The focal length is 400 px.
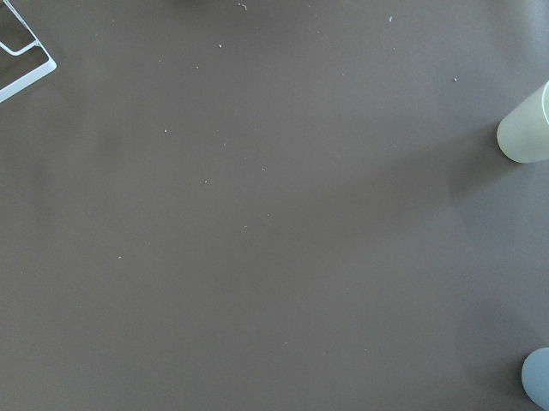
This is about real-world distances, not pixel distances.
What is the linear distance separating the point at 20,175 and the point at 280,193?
25.2 cm

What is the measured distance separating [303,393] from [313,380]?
15mm

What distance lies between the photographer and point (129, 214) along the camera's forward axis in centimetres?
38.6

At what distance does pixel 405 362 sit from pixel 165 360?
0.228 meters

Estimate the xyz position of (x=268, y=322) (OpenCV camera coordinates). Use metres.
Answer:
(-0.007, 0.110, 0.381)

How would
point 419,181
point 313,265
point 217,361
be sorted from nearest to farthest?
point 217,361
point 313,265
point 419,181

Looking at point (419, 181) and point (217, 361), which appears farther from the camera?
point (419, 181)

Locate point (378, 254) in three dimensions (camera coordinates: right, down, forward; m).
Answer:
(0.105, 0.047, 0.403)

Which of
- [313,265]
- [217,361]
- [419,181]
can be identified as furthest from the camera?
[419,181]

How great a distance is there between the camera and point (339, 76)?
17.07 inches

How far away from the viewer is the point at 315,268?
15.52 inches

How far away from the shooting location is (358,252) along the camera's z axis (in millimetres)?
401

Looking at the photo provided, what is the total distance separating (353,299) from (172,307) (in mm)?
174

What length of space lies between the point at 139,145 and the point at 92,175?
53 mm

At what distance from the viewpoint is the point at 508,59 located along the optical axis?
1.505 ft

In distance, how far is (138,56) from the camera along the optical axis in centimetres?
41.5

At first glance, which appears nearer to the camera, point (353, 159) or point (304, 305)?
point (304, 305)

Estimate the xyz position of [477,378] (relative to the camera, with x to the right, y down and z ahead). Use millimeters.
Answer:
(199, 168, 391)

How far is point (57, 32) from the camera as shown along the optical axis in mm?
411

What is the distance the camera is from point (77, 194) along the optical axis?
38.5 cm

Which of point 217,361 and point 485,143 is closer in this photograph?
point 217,361

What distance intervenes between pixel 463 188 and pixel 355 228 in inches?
5.01

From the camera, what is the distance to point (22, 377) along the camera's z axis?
1.155 feet
